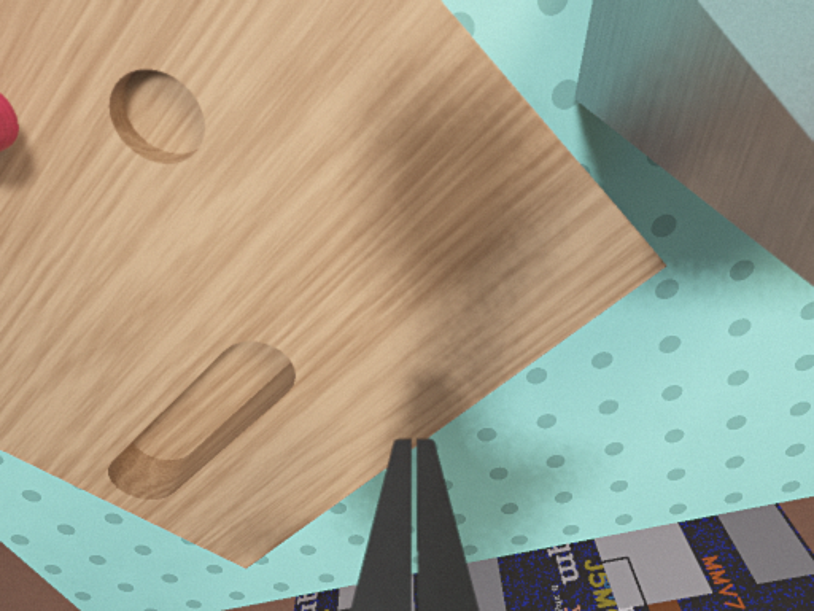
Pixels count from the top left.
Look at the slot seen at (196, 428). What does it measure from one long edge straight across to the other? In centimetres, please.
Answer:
2.3
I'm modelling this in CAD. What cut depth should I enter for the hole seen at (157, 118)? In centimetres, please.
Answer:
0.8
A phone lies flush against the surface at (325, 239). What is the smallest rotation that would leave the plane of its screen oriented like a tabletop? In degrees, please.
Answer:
0
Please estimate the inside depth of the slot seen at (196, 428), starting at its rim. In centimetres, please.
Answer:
1.8
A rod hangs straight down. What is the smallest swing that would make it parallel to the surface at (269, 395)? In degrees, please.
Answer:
1
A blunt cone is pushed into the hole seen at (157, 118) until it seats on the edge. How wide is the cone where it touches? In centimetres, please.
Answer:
2.1
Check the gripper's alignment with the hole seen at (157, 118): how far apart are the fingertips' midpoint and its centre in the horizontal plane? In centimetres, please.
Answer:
8.3
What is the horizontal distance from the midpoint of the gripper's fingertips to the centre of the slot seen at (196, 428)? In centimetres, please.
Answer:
7.8
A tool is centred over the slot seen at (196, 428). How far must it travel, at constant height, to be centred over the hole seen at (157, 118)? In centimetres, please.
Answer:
9.8
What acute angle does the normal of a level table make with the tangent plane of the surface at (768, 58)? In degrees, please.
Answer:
18
